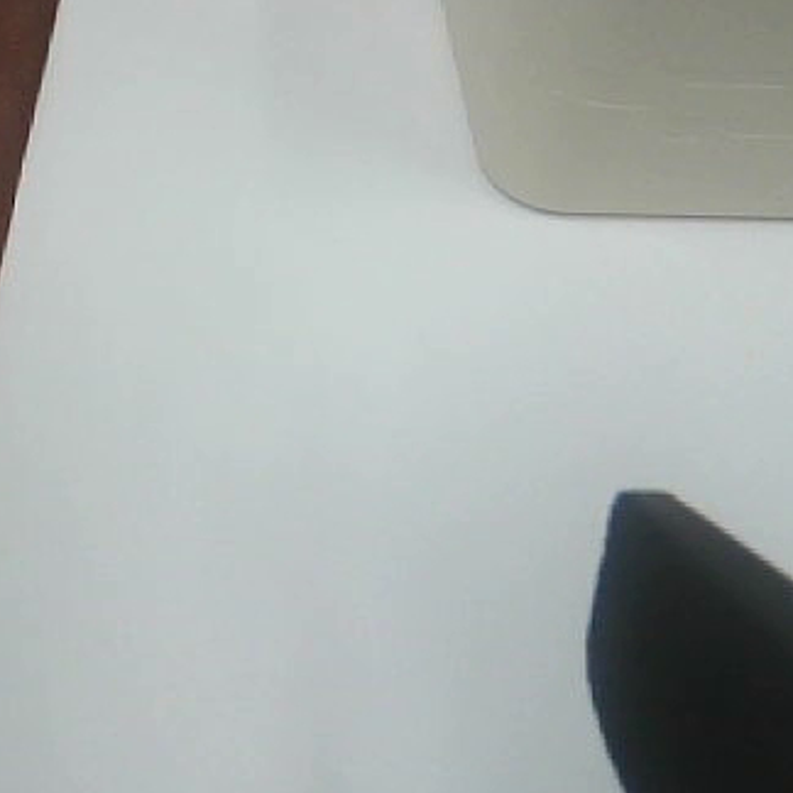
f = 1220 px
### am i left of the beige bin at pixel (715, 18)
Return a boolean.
True

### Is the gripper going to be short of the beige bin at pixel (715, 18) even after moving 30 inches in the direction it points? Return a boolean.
False

